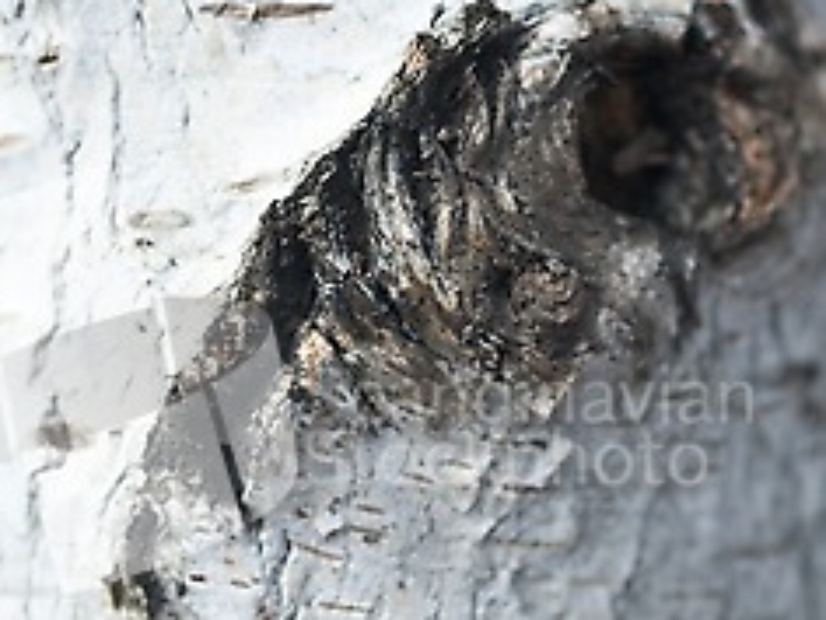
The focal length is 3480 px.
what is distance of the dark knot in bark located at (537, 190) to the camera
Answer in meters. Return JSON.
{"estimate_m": 0.412}
